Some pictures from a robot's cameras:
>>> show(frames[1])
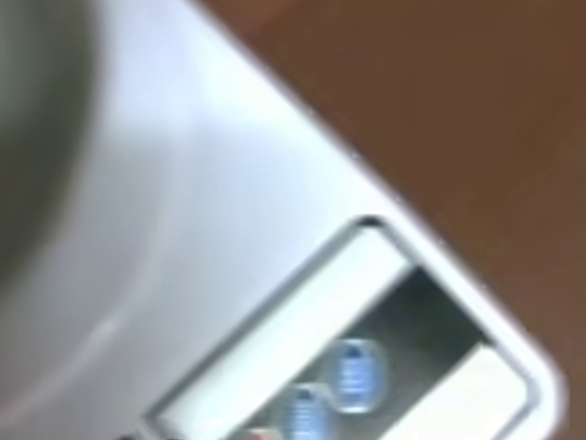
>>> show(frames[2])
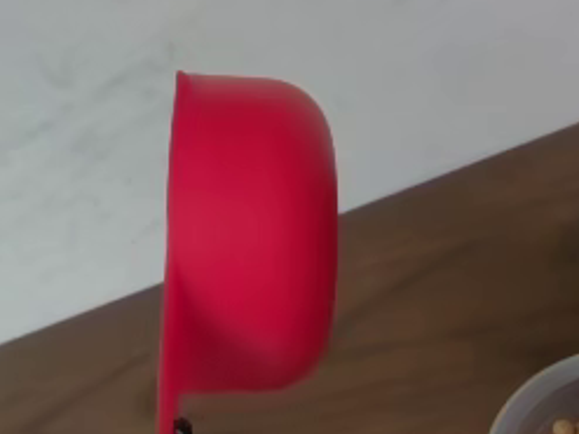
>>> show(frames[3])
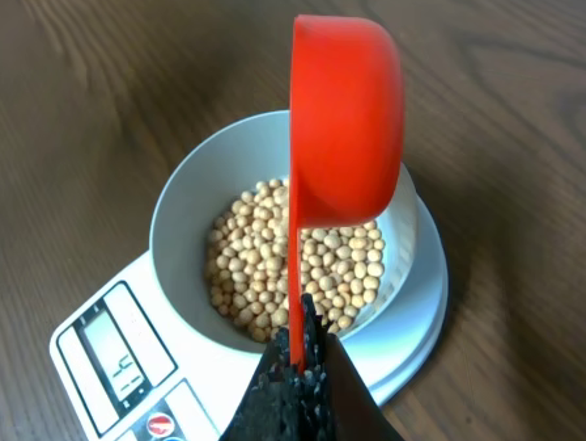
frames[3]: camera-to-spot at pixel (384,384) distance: 0.202 m.
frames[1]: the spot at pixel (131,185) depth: 0.190 m.
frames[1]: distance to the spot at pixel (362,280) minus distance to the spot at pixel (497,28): -0.037 m.
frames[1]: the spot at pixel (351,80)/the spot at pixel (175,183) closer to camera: The spot at pixel (175,183).
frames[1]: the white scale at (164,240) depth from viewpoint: 0.195 m.
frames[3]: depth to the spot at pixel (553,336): 0.223 m.
